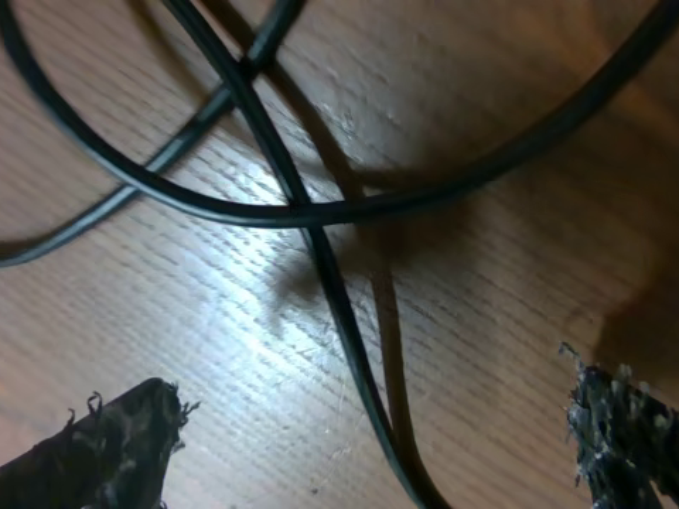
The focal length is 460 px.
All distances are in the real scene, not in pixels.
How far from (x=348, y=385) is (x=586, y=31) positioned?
0.315 feet

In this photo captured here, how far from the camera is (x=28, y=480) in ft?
0.209

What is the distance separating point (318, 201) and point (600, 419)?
7.2 cm

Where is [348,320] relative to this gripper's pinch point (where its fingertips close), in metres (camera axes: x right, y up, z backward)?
(-0.002, 0.019, -0.017)

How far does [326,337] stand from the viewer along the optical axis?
4.69 inches

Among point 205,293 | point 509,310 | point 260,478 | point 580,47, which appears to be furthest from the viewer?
point 260,478

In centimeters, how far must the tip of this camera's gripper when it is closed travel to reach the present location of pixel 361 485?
5.2

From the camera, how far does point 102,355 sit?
14.6 centimetres

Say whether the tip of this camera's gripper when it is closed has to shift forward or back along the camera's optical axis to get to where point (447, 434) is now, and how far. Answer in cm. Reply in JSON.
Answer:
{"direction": "forward", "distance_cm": 2.4}

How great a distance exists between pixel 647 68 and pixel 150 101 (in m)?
0.104

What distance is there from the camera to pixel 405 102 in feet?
0.304

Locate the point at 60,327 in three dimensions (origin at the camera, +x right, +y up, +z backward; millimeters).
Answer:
(-87, -23, -147)

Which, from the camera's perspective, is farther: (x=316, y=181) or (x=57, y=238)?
(x=57, y=238)

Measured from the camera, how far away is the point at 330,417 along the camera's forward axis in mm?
128

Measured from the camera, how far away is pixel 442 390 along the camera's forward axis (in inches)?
4.52

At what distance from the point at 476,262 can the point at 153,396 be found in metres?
0.073

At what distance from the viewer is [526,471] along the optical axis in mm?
116

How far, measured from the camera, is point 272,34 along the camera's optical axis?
94 millimetres

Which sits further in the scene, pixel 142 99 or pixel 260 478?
pixel 260 478

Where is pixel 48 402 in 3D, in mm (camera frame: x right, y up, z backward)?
(-100, -51, -162)

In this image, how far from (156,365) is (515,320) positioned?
10.4 centimetres

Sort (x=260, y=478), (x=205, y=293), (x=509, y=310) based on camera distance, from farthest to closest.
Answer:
(x=260, y=478) → (x=205, y=293) → (x=509, y=310)

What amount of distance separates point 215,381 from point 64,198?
6.5 cm

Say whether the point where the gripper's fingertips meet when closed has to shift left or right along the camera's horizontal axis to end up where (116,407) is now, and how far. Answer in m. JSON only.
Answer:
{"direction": "left", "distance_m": 0.045}

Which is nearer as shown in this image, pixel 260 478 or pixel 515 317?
pixel 515 317

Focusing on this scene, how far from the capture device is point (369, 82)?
93 mm

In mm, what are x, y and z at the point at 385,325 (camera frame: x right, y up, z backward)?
(11, -18, -113)
